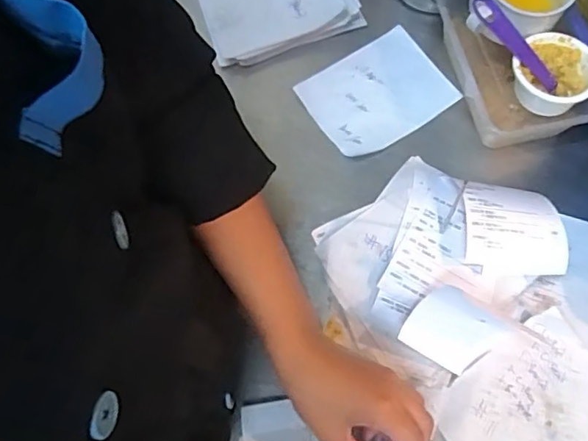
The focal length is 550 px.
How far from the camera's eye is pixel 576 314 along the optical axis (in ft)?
1.53

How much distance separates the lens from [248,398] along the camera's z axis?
0.47m

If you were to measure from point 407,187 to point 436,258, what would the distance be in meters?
0.07

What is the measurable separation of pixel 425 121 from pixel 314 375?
0.27 meters

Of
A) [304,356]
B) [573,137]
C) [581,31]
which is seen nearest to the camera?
[304,356]

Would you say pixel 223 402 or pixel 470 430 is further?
pixel 470 430

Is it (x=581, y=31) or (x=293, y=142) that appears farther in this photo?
(x=293, y=142)

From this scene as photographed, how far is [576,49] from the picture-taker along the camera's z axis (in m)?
0.44

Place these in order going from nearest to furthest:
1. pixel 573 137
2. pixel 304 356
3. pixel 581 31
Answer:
pixel 304 356 < pixel 581 31 < pixel 573 137

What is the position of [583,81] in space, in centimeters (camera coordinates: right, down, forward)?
(25.1, -12.0, 43.8)

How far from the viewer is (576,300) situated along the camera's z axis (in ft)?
1.54

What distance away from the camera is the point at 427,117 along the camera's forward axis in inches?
20.76

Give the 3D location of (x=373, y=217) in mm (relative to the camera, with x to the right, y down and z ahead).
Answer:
(68, -4, 460)

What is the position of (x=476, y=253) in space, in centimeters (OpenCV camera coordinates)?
(14.8, 2.5, 43.4)

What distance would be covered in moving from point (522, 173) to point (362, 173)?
0.511ft

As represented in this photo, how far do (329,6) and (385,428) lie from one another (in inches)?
15.49

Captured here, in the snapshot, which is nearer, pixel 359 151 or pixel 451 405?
pixel 451 405

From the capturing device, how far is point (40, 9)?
213mm

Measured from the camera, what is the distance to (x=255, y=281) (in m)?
0.38

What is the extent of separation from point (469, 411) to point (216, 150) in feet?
0.95

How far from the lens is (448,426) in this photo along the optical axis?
17.67 inches

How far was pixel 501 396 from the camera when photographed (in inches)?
17.74

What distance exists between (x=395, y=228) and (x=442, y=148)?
4.57 inches
